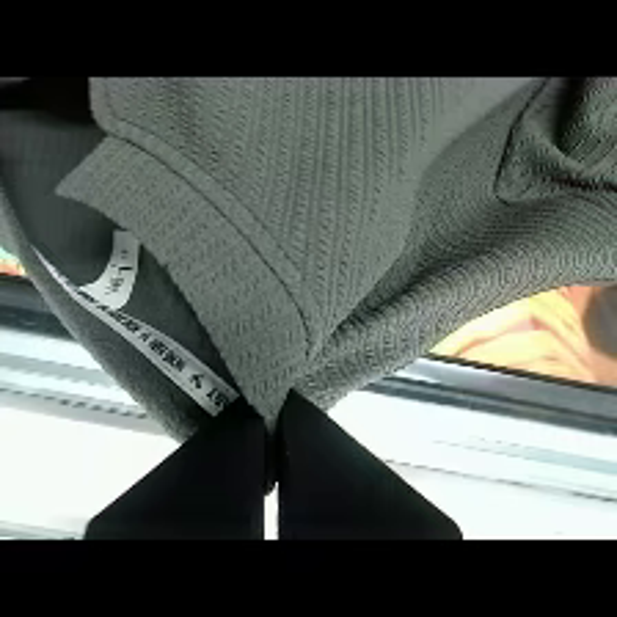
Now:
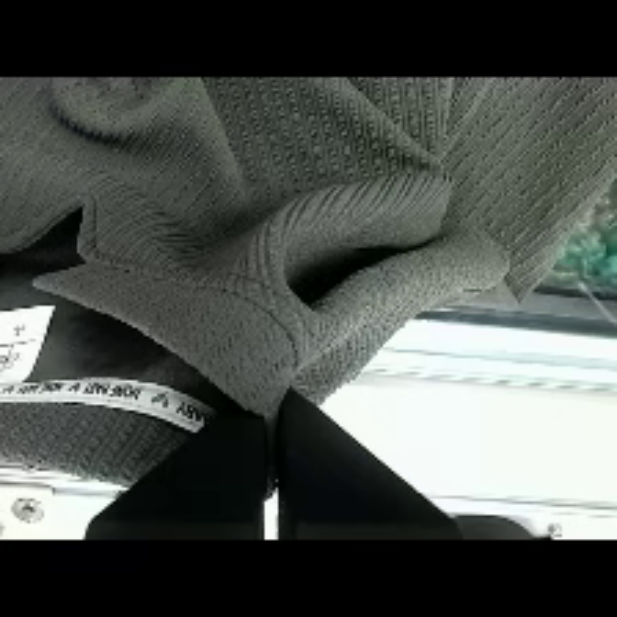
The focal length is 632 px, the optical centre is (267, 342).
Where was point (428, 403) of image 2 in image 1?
[499, 498]
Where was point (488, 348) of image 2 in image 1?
[568, 441]
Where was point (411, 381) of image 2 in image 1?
[483, 471]
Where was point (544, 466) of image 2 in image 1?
out of view
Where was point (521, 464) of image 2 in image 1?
out of view
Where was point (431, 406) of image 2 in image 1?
[502, 502]
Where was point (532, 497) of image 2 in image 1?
out of view
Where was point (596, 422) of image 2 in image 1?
out of view
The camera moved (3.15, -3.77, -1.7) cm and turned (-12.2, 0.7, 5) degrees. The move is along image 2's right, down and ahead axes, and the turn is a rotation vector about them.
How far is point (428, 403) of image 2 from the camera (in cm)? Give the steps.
Same point in image 1: (499, 498)
Lens distortion: small
Without the rotation = (499, 498) rotated by (12.2, -0.7, -5) degrees = (491, 341)
Shift in x = 491 - 428 = 63 px
Pixels from centre = 491 - 267 = 224 px
Depth = (focal length * move right - pixels from centre * move ahead) / shift = (632 * 3.15 - 224 * (-1.7)) / 63 = (1990.8 - (-380.8)) / 63 = 2371.6 / 63 = 37.6 cm
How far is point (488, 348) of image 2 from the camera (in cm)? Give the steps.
Same point in image 1: (568, 441)
Lens distortion: small
Without the rotation = (568, 441) rotated by (12.2, -0.7, -5) degrees = (558, 280)
Shift in x = 558 - 488 = 70 px
Pixels from centre = 558 - 267 = 291 px
Depth = (focal length * move right - pixels from centre * move ahead) / shift = (632 * 3.15 - 291 * (-1.7)) / 70 = (1990.8 - (-494.7)) / 70 = 2485.5 / 70 = 35.5 cm
